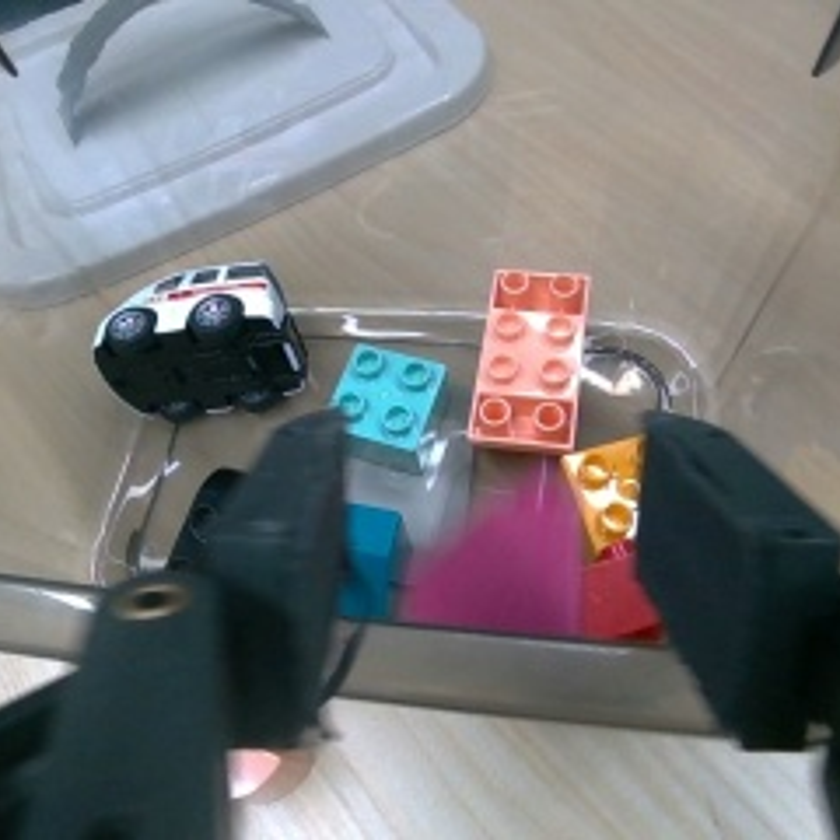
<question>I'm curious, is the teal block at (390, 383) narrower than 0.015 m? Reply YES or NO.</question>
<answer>NO</answer>
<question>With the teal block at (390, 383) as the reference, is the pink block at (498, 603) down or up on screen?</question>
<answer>down</answer>
